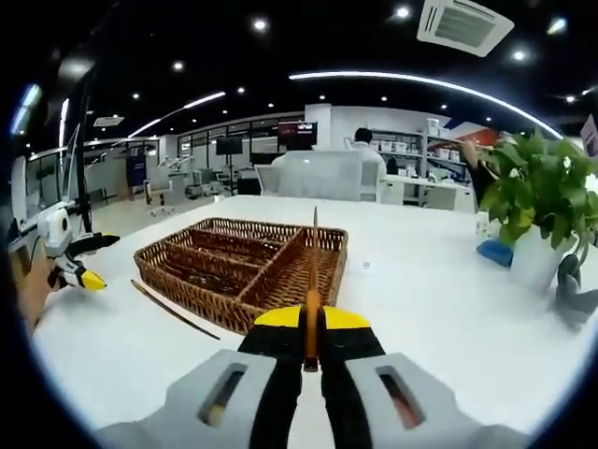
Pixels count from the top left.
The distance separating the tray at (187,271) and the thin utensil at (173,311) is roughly 0.10 m.
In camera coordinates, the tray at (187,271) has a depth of 0.30 m.
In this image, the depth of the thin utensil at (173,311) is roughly 0.21 m.
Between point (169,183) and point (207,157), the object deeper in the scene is point (207,157).
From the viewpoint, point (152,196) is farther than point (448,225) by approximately 2.84 m.
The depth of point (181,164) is 4.64 m.
